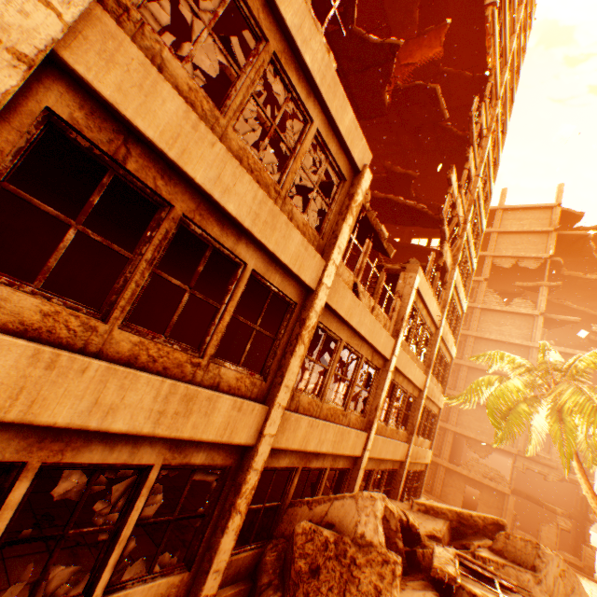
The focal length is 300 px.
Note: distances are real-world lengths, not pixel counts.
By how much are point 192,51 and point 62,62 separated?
1610mm

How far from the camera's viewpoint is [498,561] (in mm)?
6891

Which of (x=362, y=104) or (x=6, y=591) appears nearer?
(x=6, y=591)

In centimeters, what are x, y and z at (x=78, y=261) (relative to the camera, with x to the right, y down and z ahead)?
(-680, -114, 923)

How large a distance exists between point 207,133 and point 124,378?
3079 millimetres

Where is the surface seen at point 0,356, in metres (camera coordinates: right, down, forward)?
(-2.52, 0.49, 2.53)

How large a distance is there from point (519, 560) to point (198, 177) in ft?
35.6

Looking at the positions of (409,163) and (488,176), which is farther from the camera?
(409,163)

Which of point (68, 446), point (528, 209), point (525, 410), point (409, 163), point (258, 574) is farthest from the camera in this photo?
point (528, 209)

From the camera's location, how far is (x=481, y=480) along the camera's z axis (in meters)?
24.7

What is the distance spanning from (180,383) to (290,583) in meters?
3.89

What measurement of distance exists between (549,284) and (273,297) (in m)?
31.1

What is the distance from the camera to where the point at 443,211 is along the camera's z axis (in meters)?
13.0

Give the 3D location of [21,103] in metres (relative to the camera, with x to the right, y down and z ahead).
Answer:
(-2.33, -1.65, 2.52)

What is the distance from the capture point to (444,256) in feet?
45.3

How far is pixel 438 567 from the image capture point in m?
5.85

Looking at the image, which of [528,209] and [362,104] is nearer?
[362,104]

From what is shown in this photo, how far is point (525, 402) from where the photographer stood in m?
14.2

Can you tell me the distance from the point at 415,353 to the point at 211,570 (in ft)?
33.5

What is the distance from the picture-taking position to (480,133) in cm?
1678

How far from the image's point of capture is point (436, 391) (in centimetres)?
1541

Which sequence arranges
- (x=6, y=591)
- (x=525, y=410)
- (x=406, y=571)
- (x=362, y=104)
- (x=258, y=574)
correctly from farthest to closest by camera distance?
(x=362, y=104)
(x=525, y=410)
(x=406, y=571)
(x=258, y=574)
(x=6, y=591)

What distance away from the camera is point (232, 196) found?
414 cm
